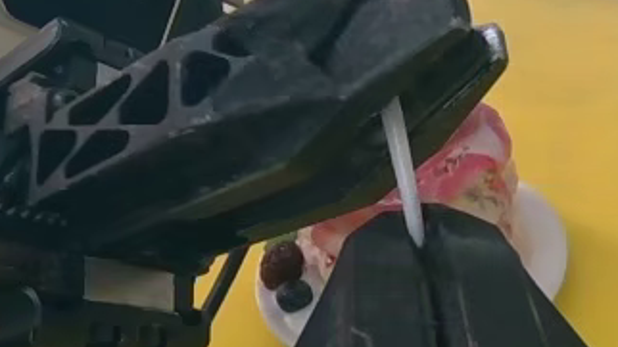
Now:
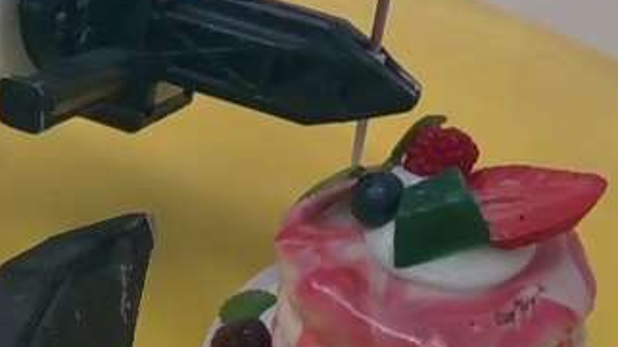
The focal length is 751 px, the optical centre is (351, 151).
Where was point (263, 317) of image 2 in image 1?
[298, 243]
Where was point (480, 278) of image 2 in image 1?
hidden
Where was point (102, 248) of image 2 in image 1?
on the gripper
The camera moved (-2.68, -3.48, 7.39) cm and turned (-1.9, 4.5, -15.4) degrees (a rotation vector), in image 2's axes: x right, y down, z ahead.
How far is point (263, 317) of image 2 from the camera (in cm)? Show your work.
In image 1: (298, 243)
Lens distortion: small
Corrected for the turn = (298, 243) rotated by (1.9, -4.5, 15.4) degrees = (220, 193)
Parallax in y = 193 − 317 = -124 px
Pixels from centre = 193 − 151 = 42 px
Depth = (focal length × move down − pixels from centre × move ahead) ÷ parallax = (751 × (-3.48) − 42 × 7.39) ÷ (-124) = (-2613.48 − 310.38) ÷ (-124) = -2923.86 ÷ (-124) = 23.6 cm
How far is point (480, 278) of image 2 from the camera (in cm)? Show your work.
In image 1: hidden, so can't triangulate
Depth by eye ≈ 17.1 cm
